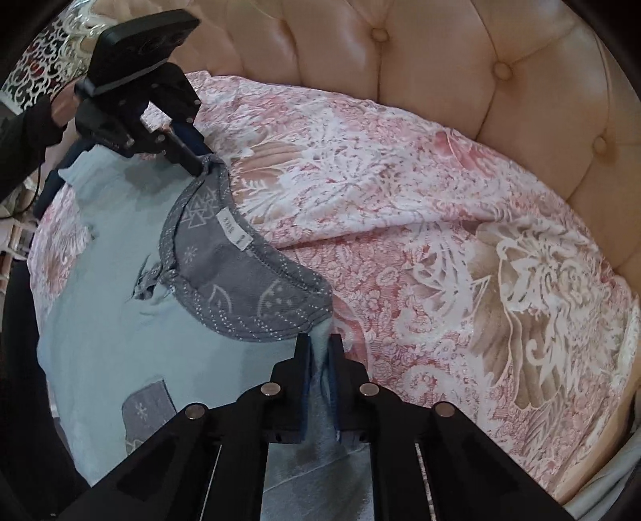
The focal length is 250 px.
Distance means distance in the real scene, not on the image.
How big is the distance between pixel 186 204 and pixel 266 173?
67 mm

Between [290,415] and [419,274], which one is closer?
[290,415]

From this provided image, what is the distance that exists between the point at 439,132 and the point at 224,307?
0.798ft

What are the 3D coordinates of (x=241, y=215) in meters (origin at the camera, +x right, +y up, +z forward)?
(-0.050, 0.039, 0.156)

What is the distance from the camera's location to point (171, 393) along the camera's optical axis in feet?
0.374

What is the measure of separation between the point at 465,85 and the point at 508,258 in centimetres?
18.4

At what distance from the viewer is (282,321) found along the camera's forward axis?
0.125m

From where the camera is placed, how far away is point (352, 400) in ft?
0.252

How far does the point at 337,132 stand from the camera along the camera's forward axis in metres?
0.188

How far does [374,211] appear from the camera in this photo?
5.76 inches

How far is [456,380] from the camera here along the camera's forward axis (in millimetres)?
115

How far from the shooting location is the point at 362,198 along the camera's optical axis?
0.151 metres

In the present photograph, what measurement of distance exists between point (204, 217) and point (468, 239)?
0.184 meters

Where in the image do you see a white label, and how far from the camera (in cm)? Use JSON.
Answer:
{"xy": [234, 232], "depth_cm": 15.0}

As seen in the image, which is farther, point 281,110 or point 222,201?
point 281,110

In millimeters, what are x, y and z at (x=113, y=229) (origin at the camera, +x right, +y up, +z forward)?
(-194, 43, 173)

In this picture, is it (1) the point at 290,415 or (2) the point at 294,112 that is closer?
(1) the point at 290,415

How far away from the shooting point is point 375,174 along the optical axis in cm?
16.1

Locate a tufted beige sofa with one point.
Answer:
(440, 67)
